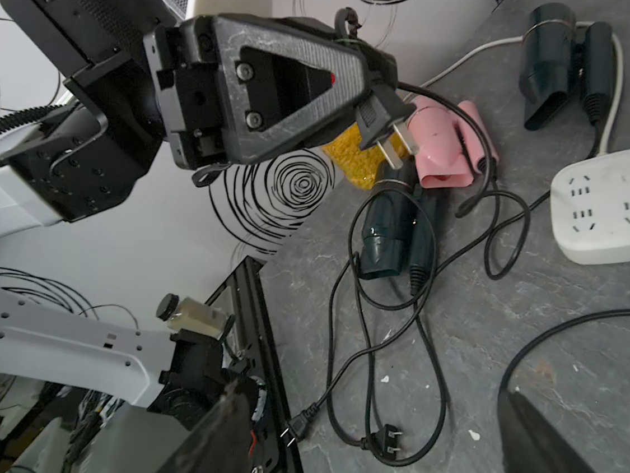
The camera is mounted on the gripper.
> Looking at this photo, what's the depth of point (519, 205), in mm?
405 millimeters
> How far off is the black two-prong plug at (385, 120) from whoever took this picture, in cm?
15.0 centimeters
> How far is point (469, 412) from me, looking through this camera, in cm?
34.8 centimeters
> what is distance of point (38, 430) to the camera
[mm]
1266 millimeters
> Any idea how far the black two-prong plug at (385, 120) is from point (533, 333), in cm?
28.6 centimeters
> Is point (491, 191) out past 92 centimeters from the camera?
no
